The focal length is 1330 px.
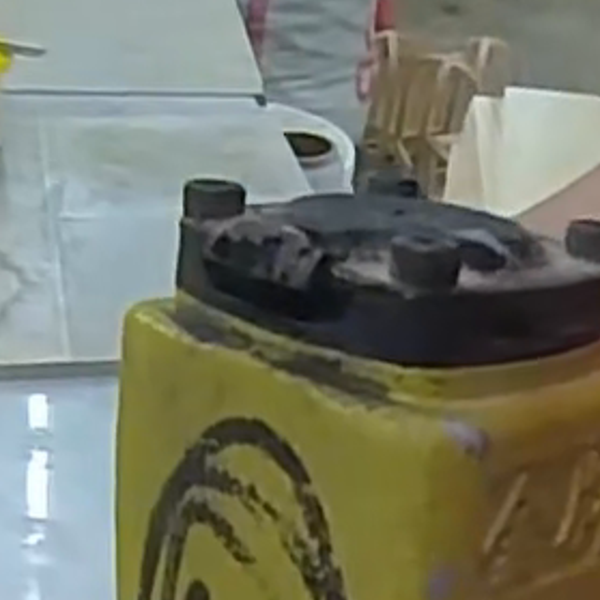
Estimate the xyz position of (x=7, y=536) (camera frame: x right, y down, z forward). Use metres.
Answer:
(-0.108, 0.088, 0.490)

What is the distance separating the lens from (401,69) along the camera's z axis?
8.058 feet

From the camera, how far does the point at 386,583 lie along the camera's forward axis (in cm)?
15.3

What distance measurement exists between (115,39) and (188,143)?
429 mm

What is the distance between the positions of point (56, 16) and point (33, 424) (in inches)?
28.83

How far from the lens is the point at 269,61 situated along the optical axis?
2111 millimetres

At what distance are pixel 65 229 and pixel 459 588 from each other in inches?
22.32

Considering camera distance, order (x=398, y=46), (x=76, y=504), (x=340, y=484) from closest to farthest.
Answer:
(x=340, y=484)
(x=76, y=504)
(x=398, y=46)

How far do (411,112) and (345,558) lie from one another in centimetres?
240.4

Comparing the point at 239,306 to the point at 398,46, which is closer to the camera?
the point at 239,306

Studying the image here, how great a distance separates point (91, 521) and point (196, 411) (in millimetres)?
345

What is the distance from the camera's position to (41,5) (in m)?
1.206

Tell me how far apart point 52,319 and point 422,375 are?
1.560ft

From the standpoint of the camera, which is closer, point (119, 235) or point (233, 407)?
point (233, 407)

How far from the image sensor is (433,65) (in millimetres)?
2473

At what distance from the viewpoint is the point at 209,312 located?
0.170m

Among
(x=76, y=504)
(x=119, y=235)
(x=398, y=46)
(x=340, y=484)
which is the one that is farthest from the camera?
(x=398, y=46)

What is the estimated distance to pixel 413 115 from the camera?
2.522 m

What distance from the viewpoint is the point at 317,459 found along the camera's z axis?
15.5 cm

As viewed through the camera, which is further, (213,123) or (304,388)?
(213,123)

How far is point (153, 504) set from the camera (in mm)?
177

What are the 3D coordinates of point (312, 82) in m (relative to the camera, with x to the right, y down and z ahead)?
(0.021, -0.359, 2.206)

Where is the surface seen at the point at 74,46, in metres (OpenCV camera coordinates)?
(-0.206, -0.231, 1.207)
